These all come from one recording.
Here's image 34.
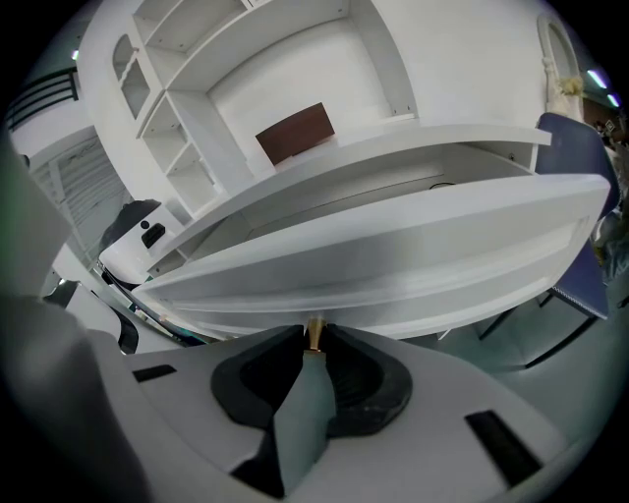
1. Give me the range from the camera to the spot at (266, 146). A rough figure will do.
33cm
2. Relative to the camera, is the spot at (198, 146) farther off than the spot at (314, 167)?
Yes
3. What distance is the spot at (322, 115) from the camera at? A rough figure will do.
31cm
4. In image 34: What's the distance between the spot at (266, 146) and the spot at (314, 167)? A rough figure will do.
33cm
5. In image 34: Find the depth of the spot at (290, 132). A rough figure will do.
32cm
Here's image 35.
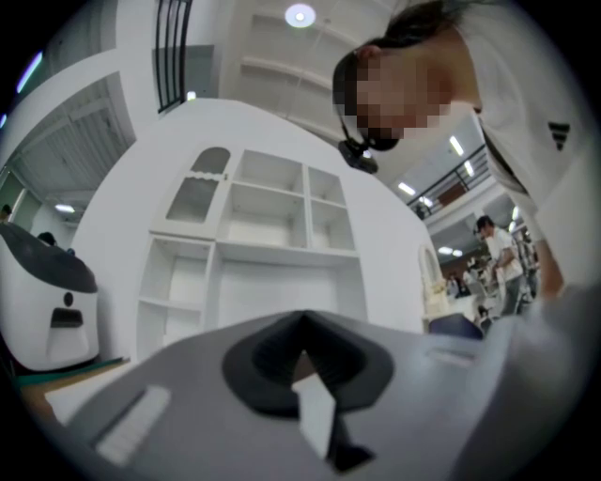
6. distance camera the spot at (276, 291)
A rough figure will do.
74cm
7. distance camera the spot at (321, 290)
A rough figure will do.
83cm
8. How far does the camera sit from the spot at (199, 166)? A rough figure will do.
65cm
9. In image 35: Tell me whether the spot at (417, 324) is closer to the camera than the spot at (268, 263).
No
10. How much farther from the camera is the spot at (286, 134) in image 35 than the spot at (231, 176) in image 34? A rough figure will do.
88cm
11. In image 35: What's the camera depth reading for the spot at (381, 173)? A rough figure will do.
519cm
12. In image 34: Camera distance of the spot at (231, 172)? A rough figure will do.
53cm
